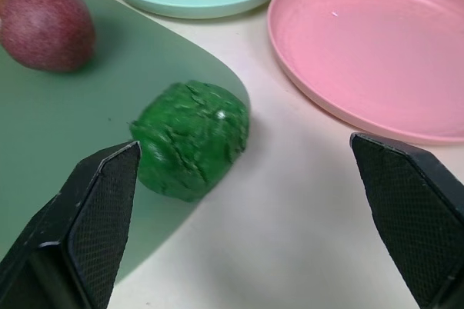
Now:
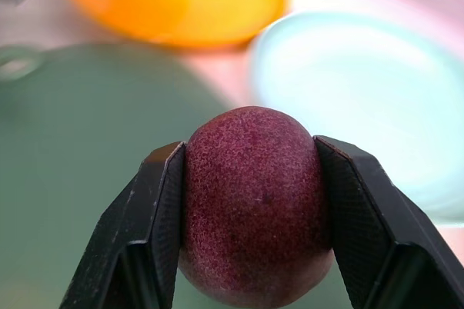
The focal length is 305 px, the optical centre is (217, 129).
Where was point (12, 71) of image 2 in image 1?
out of view
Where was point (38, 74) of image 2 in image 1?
out of view
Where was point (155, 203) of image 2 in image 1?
on the gripper
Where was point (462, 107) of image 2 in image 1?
out of view
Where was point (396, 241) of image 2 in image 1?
on the gripper
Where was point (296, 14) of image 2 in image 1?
out of view
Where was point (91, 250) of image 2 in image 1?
on the gripper
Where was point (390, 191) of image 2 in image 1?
on the gripper
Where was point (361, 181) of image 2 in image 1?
on the gripper
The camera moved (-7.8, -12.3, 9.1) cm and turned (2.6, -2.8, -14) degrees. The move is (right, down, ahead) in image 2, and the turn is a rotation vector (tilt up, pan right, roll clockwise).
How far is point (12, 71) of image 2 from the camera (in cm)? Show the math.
In image 1: out of view, so can't triangulate
Depth by eye ~ 20.2 cm
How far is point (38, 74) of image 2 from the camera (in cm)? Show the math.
In image 1: out of view, so can't triangulate
Depth by eye ~ 20.4 cm
